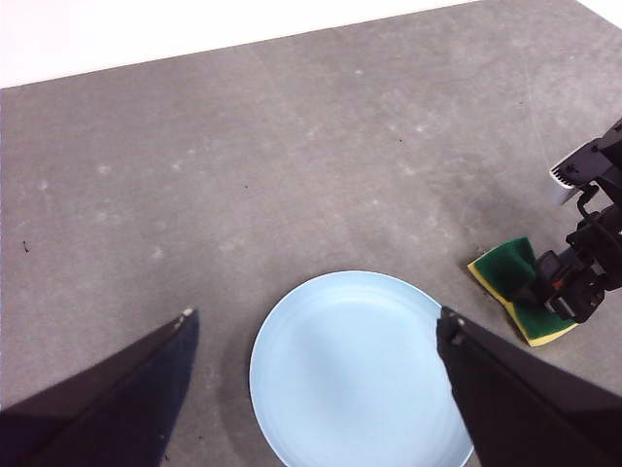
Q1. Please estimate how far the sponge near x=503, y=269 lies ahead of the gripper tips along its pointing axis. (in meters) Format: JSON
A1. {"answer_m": 0.295}

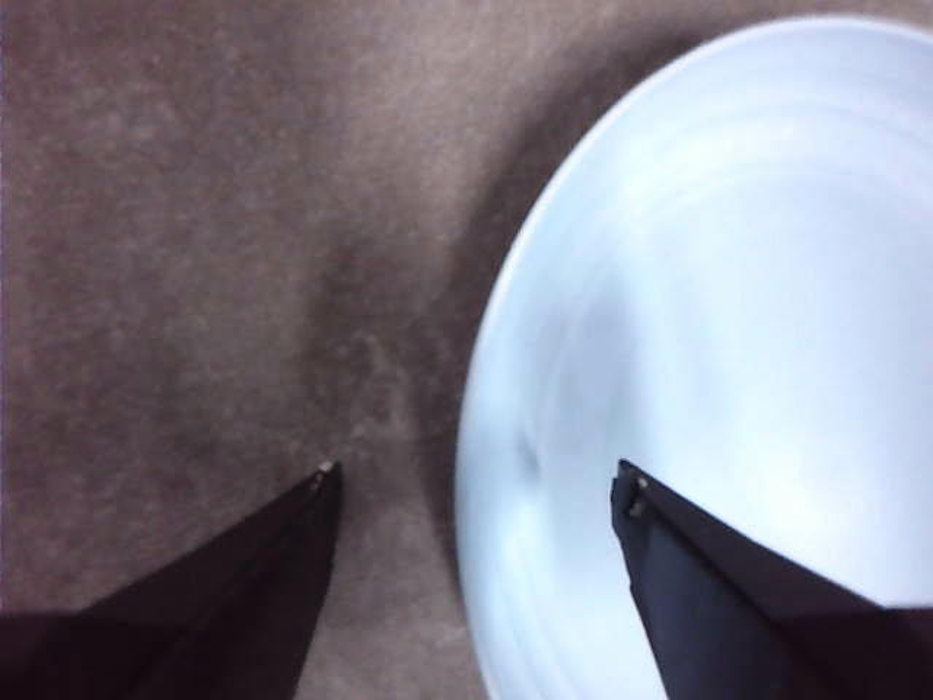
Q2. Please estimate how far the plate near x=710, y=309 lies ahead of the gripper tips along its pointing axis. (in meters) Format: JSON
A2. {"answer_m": 0.043}

